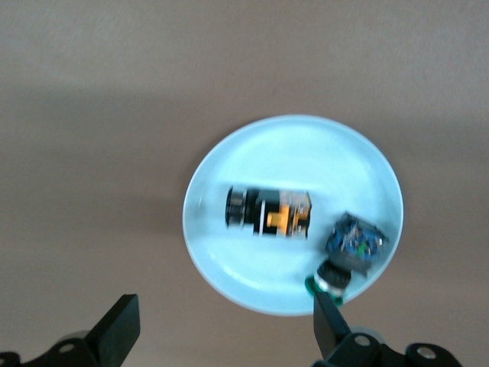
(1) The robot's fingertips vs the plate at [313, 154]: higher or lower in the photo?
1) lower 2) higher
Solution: 1)
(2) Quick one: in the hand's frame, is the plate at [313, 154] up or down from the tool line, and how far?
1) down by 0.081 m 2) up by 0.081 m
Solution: 2)
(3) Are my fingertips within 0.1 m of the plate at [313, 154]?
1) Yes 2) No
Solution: 2)
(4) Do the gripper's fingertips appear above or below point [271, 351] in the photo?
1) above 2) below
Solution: 1)
